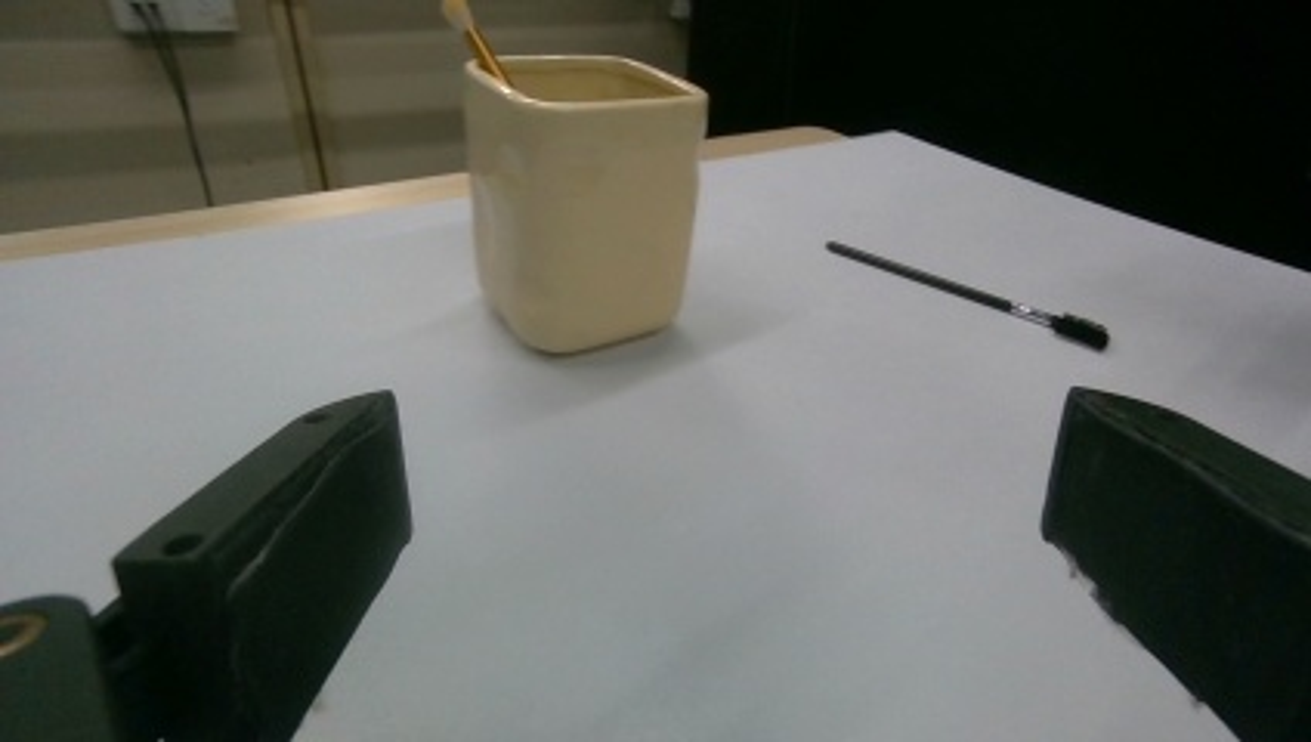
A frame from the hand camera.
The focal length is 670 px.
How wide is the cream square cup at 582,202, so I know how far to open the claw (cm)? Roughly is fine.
10 cm
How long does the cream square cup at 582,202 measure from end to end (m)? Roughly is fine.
0.13 m
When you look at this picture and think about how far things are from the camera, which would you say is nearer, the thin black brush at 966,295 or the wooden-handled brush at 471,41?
the wooden-handled brush
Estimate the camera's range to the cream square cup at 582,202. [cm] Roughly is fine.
25 cm
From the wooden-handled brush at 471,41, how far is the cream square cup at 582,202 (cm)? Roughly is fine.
9 cm
